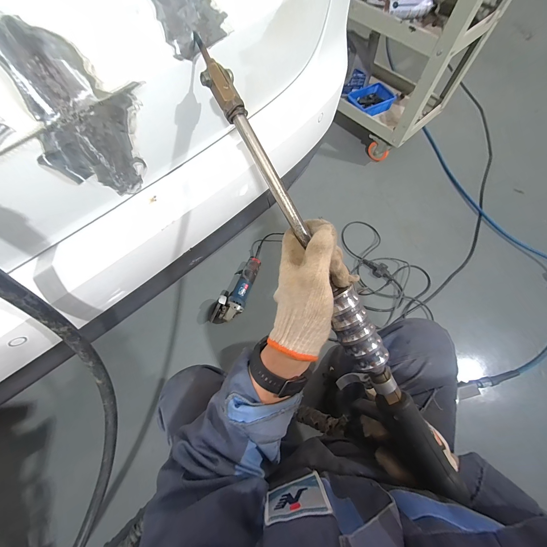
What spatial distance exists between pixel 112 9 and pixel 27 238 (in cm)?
24.5

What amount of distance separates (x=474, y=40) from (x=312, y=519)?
161.8 centimetres

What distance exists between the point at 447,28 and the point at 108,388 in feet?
4.44

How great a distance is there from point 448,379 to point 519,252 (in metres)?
0.99

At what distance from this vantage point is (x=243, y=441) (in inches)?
10.82

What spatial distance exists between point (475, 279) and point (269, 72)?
3.667 feet

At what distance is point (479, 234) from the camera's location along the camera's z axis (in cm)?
110.2

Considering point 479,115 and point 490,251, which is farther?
point 479,115

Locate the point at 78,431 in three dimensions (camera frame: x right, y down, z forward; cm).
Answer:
(-65.9, 53.3, 84.2)

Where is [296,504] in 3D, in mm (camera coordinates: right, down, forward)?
(22, 218, 235)

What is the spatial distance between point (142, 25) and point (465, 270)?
1.25m

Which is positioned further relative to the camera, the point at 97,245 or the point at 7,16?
the point at 97,245

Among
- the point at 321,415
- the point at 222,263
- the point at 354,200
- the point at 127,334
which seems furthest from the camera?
the point at 354,200

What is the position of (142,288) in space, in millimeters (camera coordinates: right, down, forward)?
(-247, 29, 471)

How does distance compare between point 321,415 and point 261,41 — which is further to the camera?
point 321,415

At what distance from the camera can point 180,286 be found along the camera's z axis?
3.299 ft

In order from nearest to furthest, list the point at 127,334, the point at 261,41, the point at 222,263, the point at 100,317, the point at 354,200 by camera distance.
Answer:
the point at 261,41 → the point at 100,317 → the point at 127,334 → the point at 222,263 → the point at 354,200

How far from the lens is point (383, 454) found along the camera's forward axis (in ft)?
1.18

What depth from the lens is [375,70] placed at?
4.175ft

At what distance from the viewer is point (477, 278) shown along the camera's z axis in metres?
1.03

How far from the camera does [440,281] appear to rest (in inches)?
40.29

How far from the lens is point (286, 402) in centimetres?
28.0

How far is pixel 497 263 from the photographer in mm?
1051
